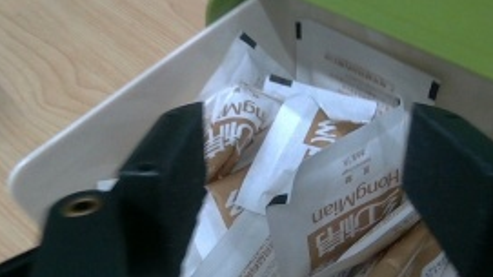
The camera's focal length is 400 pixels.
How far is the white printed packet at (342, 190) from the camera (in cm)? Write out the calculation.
Actual span ≈ 3.5 cm
Opposite edges: (320, 153), (378, 250)
Apparent span = √((378 − 320)² + (250 − 153)²) = 113 px
Depth = focal length × actual span ÷ apparent span = 400 × 3.5 ÷ 113 = 12.4 cm
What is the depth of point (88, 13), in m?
0.345
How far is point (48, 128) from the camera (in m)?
0.265
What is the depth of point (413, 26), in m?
0.122
